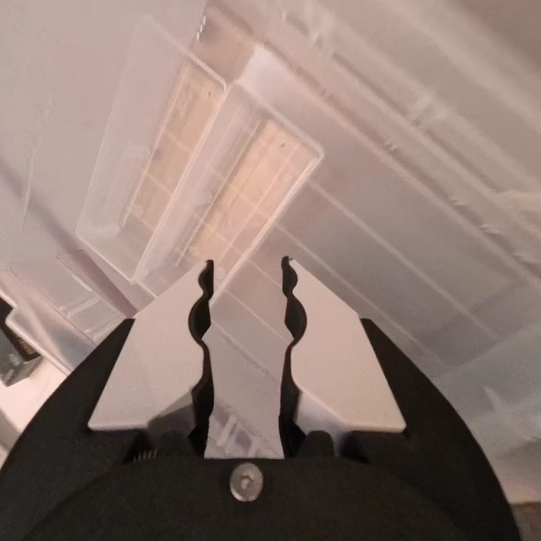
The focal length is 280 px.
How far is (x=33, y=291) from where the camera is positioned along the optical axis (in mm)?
170

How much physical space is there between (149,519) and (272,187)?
0.576ft

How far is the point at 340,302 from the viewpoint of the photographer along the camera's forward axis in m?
0.10

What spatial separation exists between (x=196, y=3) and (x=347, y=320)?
0.19 metres

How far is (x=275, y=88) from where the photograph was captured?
171 millimetres

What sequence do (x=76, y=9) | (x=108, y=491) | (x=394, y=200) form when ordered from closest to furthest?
(x=108, y=491) < (x=76, y=9) < (x=394, y=200)

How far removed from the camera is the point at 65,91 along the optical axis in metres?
0.13

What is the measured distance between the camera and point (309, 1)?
9.5 cm

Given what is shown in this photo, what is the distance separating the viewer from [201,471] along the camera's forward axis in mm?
47

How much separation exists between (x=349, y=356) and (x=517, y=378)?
14.5cm

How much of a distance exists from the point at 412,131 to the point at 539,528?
1594 mm

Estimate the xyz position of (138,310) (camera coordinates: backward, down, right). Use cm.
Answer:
(-26.0, 4.0, -13.1)

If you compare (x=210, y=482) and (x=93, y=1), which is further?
(x=93, y=1)

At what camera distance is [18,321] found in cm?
15.4

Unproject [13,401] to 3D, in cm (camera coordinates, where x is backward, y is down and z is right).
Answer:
(-36.8, 19.6, -38.3)

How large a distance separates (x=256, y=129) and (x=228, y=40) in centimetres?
5.0

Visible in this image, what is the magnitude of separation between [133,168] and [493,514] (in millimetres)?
232

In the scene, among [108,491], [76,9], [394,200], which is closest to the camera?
[108,491]

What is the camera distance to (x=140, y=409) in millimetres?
61

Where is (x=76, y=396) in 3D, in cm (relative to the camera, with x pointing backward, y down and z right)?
(-6.2, 3.1, -4.8)

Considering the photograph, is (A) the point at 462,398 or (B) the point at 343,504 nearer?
(B) the point at 343,504

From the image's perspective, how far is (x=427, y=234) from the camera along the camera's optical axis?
0.17m

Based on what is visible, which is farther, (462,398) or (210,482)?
(462,398)
